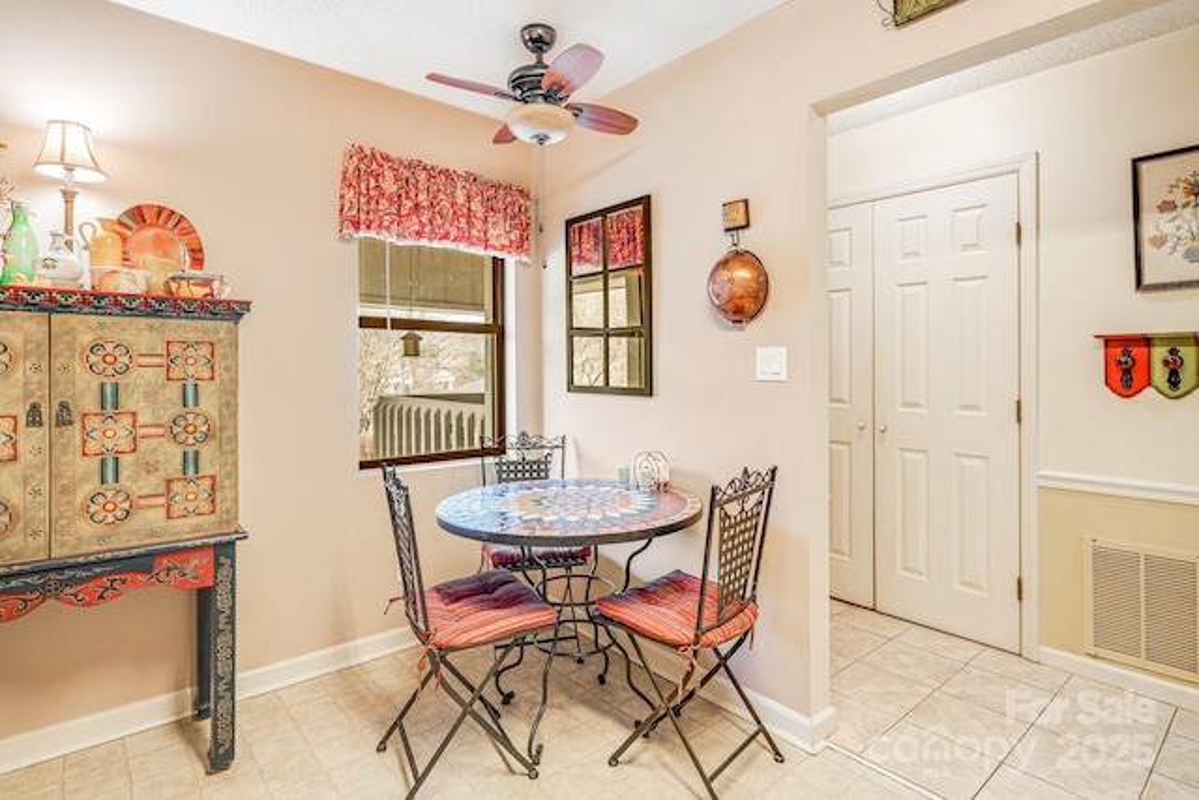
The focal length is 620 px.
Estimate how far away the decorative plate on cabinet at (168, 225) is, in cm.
230.1
